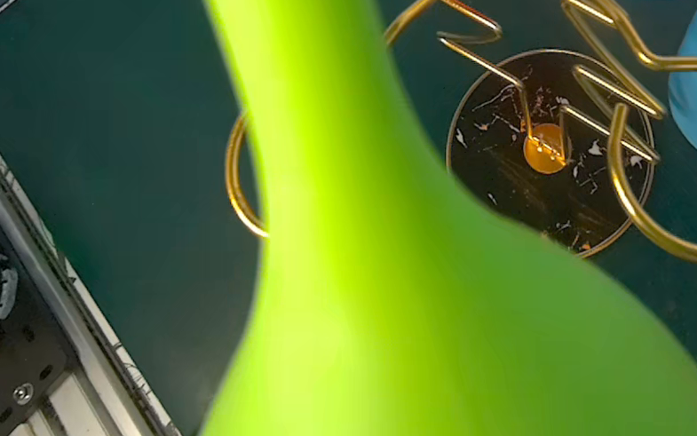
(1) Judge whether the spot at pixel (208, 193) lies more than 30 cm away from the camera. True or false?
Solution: true
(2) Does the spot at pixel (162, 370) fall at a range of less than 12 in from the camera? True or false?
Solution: false
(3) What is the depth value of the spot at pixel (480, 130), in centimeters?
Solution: 45.2 cm
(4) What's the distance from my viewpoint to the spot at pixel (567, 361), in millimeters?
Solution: 62 mm
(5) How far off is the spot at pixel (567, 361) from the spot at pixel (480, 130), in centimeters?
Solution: 40.5 cm
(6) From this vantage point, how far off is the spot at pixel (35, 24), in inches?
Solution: 26.3 in
